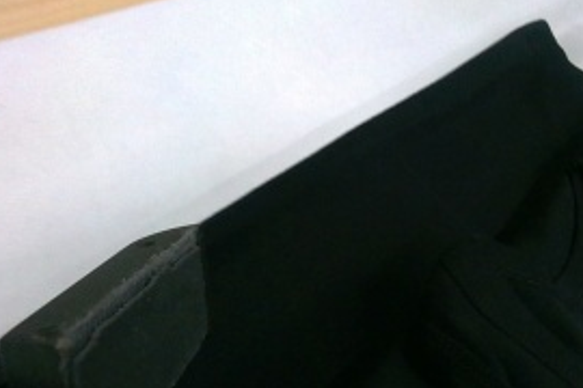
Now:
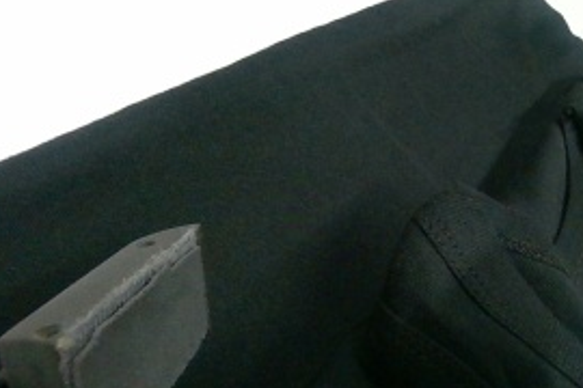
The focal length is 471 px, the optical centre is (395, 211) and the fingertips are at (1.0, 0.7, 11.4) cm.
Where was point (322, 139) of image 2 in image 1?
[380, 200]
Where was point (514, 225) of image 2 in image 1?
[512, 261]
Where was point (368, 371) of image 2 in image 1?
[413, 365]
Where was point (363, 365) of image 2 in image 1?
[407, 356]
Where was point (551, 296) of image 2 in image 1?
[541, 310]
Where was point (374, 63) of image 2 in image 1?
[419, 138]
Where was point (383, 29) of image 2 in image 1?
[425, 110]
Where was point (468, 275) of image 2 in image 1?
[477, 298]
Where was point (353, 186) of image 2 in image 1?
[401, 234]
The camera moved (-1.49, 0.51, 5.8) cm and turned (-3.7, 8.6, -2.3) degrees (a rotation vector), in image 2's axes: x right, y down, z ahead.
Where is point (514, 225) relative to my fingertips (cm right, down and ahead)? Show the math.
Same point in image 1: (512, 261)
Lens distortion: small
Corrected for the turn = (512, 261) rotated by (3.7, -8.6, 2.3) degrees = (437, 233)
Disparity in x = 437 - 514 = -77 px
Pixels from centre = 437 - 395 = 42 px
Depth = (focal length · move right - pixels from centre · move ahead) / disparity = (471 · (-1.49) - 42 · 5.8) / (-77) = (-701.79 - 243.6) / (-77) = -945.39 / (-77) = 12.3 cm
Right of the camera = (x - centre x) · depth / focal length = (514 - 395) · 12.3 / 471 = 3.1 cm
Down from the camera = (y - centre y) · depth / focal length = (225 - 211) · 12.3 / 471 = 0.4 cm
Offset = (right, down, depth) - fingertips = (3.1, 0.4, 12.3) - (1.0, 0.7, 11.4) = (2.1, -0.3, 0.9) cm
Is that point where the fingertips would close? maybe
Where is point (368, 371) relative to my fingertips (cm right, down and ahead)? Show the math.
Same point in image 1: (413, 365)
Lens distortion: small
Corrected for the turn = (413, 365) rotated by (3.7, -8.6, 2.3) degrees = (337, 332)
Disparity in y = 332 - 371 = -39 px
Pixels from centre = 332 - 211 = 121 px
Depth = (focal length · move down - pixels from centre · move ahead) / disparity = (471 · 0.51 - 121 · 5.8) / (-39) = (240.21 - 701.8) / (-39) = -461.59 / (-39) = 11.8 cm
Right of the camera = (x - centre x) · depth / focal length = (368 - 395) · 11.8 / 471 = -0.7 cm
Down from the camera = (y - centre y) · depth / focal length = (371 - 211) · 11.8 / 471 = 4.0 cm
Offset = (right, down, depth) - fingertips = (-0.7, 4.0, 11.8) - (1.0, 0.7, 11.4) = (-1.7, 3.3, 0.4) cm
Is that point where the fingertips would close? no
